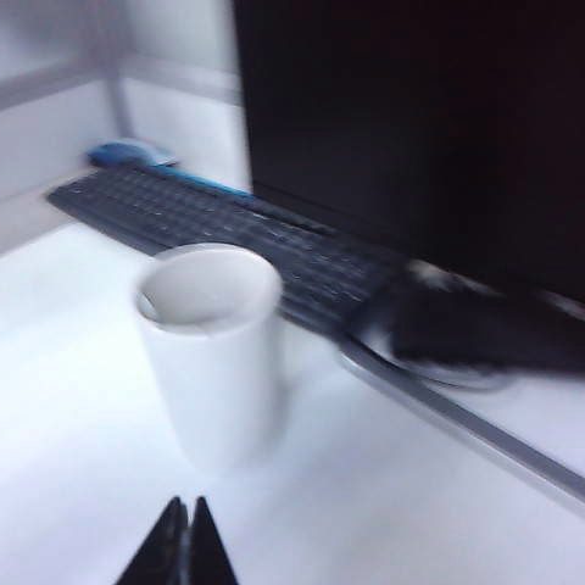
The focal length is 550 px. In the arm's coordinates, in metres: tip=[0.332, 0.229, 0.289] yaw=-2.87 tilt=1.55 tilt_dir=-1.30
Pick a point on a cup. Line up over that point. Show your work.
Cup: at (216, 354)
Where the gripper would land: below the image
Error right in the image ≈ -0.015 m
Error up in the image ≈ 0.160 m
Image right, in the arm's axes = (cos(yaw), sin(yaw)) = (cos(-2.87), sin(-2.87)) = (-0.963, -0.268)
Image up, in the arm's axes = (-sin(yaw), cos(yaw)) = (0.268, -0.963)
Move = error right × image right + error up × image up = -0.015 × (-0.963, -0.268) + 0.160 × (0.268, -0.963) = (0.057, -0.150) m
Target = tip + move = (0.332, 0.229) + (0.057, -0.150) = (0.389, 0.079) m
Length of the move = √(0.057² + (-0.150)²) = 0.160 m
Lined up before moving (within 0.02 m)? 0.160 ≥ 0.02, so no
